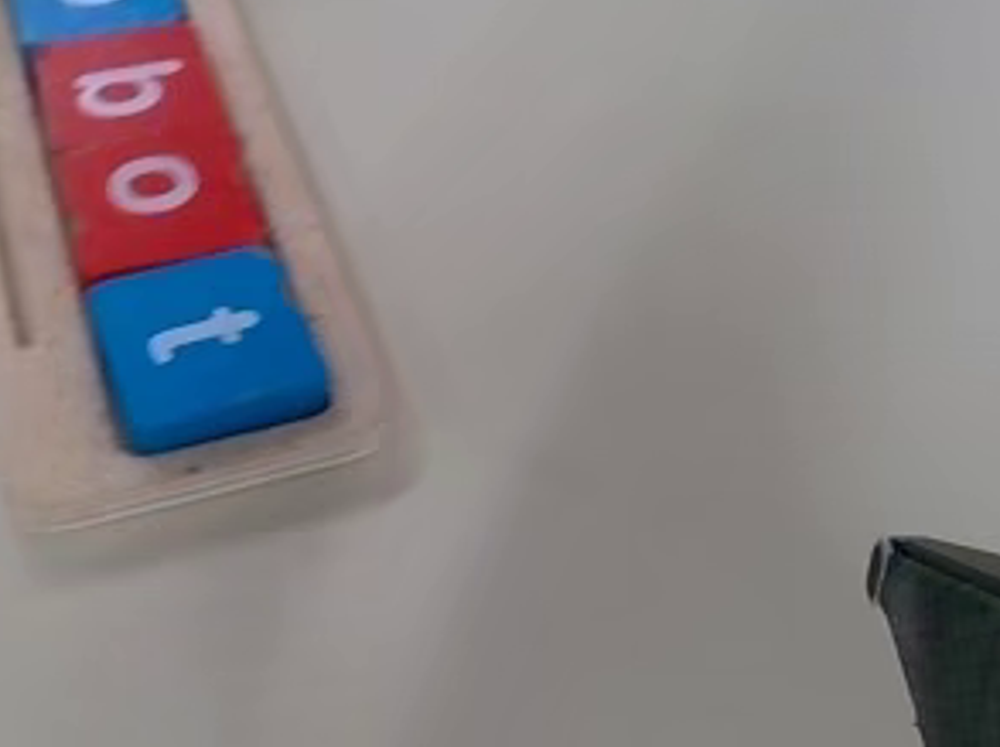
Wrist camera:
Input: Looking at the tile at [209, 349], how wide is it (millimeters)? No need to be exact.
Output: 33
Input: How far is the tile at [209, 349] from where the picture was taken (millimeters)? No need to be exact.
Output: 218
